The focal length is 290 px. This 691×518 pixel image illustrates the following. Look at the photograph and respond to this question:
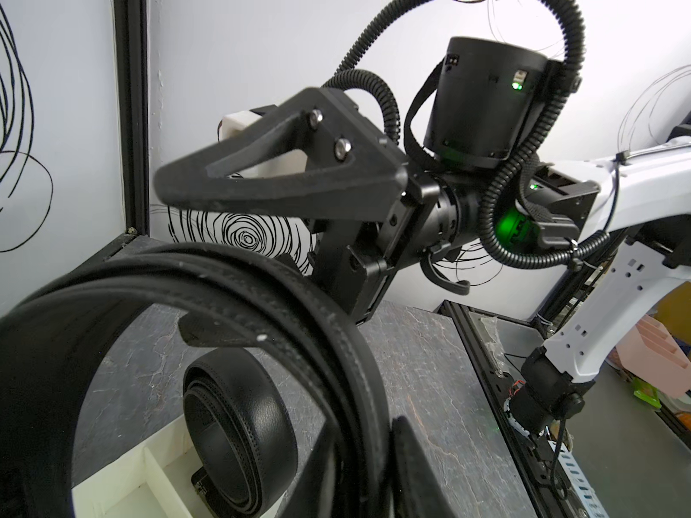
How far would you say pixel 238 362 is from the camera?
0.796 ft

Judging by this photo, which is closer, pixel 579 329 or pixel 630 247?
pixel 630 247

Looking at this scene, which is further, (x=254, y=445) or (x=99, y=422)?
(x=99, y=422)

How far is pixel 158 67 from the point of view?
0.51m

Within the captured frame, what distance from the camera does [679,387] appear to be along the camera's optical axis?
0.64 m

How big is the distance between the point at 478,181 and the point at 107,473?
0.35 m

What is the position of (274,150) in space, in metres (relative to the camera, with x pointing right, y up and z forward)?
(-0.030, 0.043, 0.125)

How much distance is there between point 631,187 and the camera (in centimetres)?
21.4

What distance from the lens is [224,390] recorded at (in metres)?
0.22

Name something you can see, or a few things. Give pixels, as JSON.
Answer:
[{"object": "loose coil", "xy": [326, 314]}]

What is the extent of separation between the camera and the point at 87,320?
10.3cm

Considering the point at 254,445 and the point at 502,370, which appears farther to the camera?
the point at 502,370

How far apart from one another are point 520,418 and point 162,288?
59.6 cm

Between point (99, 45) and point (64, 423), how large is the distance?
1.753 feet

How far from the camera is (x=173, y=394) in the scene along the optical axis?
0.38 metres

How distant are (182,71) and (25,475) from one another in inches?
22.26

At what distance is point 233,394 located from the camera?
8.76 inches

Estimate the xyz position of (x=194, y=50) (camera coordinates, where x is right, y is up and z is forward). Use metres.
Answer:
(-0.245, 0.319, 0.495)
